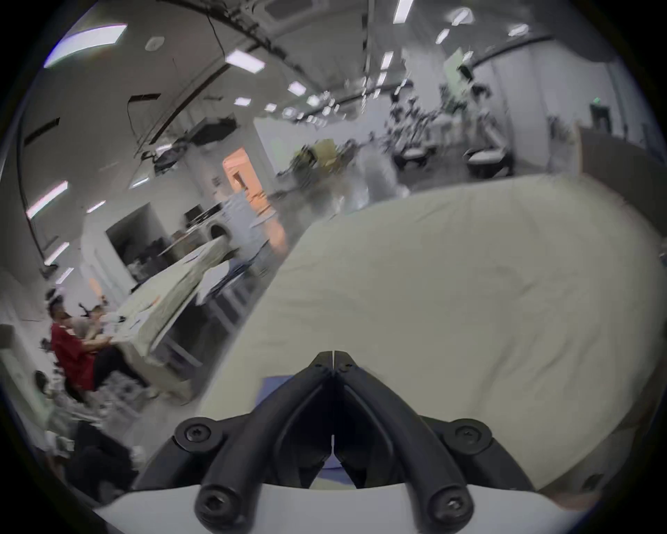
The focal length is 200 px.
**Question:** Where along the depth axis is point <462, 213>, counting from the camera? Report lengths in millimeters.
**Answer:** 665 millimeters

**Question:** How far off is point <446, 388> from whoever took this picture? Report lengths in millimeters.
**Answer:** 241 millimeters

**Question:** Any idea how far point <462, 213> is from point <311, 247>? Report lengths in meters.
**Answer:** 0.688 meters

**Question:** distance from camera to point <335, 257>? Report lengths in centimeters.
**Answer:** 74.7 centimeters

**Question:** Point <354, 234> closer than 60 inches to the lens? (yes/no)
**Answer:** yes

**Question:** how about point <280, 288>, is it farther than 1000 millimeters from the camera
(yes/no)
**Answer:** no

